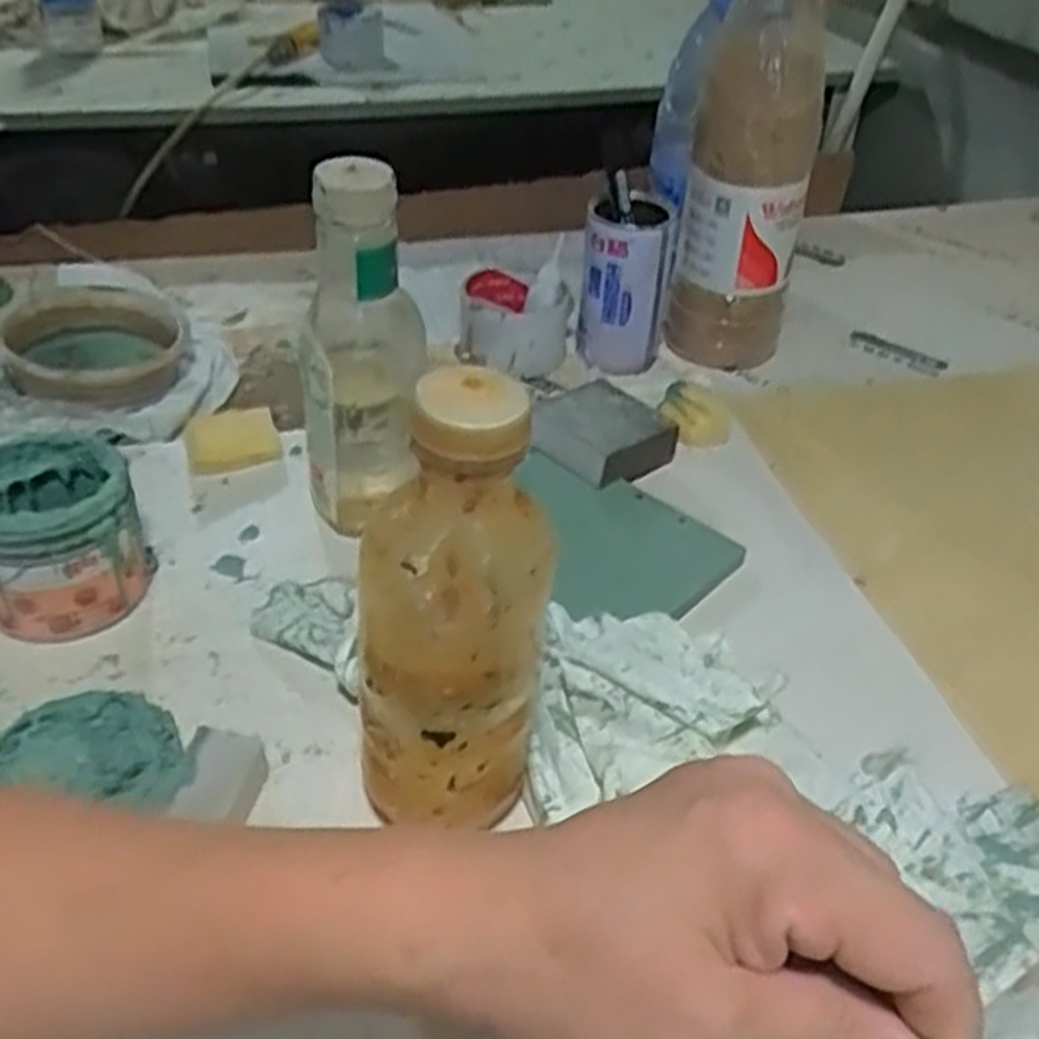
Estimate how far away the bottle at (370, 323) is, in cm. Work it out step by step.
Edges: (356, 155), (356, 537)
Real size ≈ 20.2 cm
Size in the image = 537 − 155 = 382 px
Focal length ≈ 1040 px
Depth = focal length × real size ÷ size in the image = 1040 × 20.2 ÷ 382 = 55.0 cm
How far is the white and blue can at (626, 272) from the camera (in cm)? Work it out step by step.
Edges: (634, 191), (618, 374)
Real size ≈ 13.6 cm
Size in the image = √((634 − 618)² + (374 − 191)²) = 184 px
Depth = focal length × real size ÷ size in the image = 1040 × 13.6 ÷ 184 = 76.9 cm
